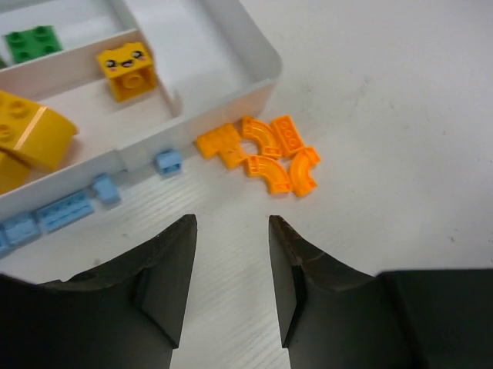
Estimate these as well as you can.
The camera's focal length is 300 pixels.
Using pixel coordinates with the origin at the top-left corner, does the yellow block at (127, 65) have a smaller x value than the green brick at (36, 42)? no
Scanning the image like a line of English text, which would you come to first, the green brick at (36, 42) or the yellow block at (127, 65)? the green brick
